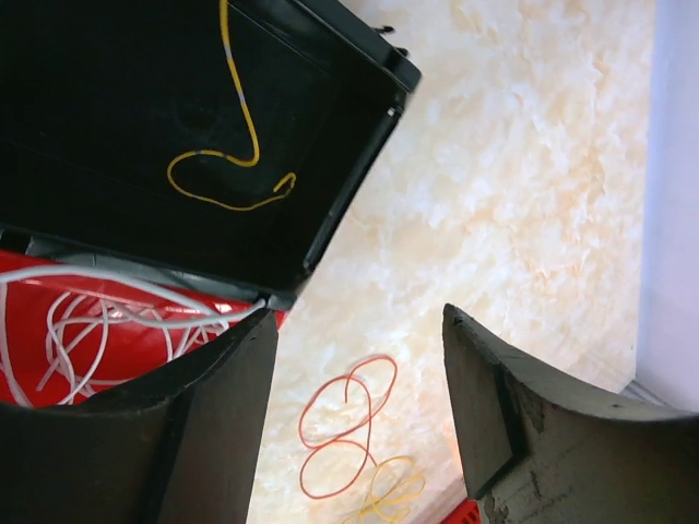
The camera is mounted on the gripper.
required lateral move for the black plastic bin seen at (115, 87) - Left.
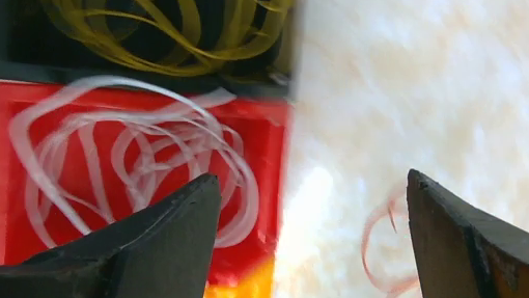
required lateral move for the black plastic bin seen at (32, 51) - Left.
